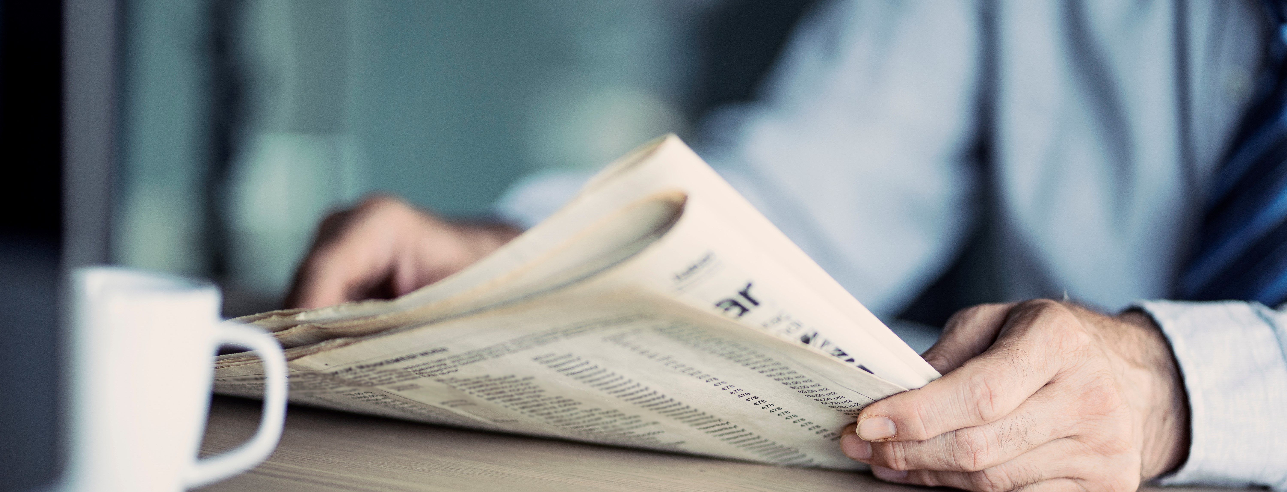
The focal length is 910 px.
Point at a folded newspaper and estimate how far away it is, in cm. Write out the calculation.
Location: (617, 331)
Opposite edges: (220, 357), (931, 367)
Size in the image = sqrt((931 - 220)^2 + (367 - 357)^2) = 711 px
Actual size ≈ 35.0 cm
Distance from the camera = focal length * actual size / size in the image = 910 * 35.0 / 711 = 44.8 cm
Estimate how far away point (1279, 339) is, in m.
0.622
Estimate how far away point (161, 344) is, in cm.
35.1
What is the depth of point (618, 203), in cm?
40.7
